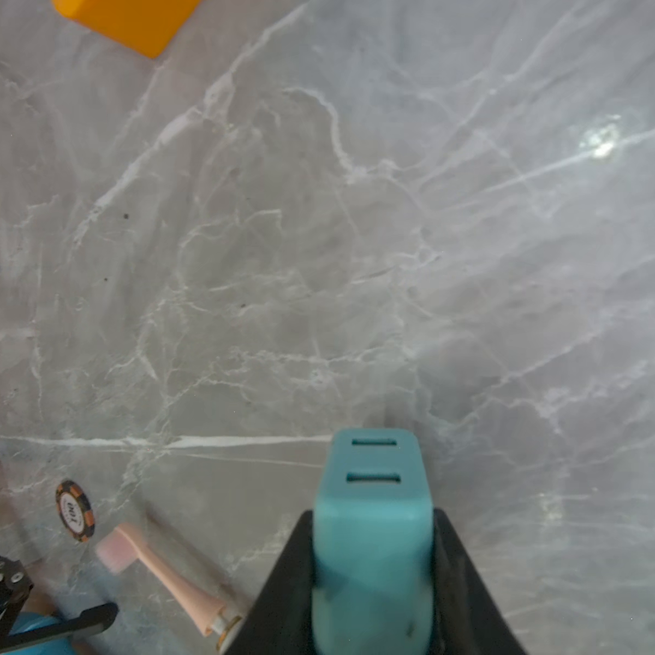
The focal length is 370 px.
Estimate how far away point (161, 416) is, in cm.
18.8
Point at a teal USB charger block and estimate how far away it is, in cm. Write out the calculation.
Position in the image: (373, 506)
Edge pixels: (313, 542), (432, 542)
Span in pixels = 432 − 313 = 119 px
Real span ≈ 2.5 cm
Depth = focal length × real span / span in pixels = 370 × 2.5 / 119 = 7.8 cm
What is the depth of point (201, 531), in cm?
18.9
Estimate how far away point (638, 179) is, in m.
0.09
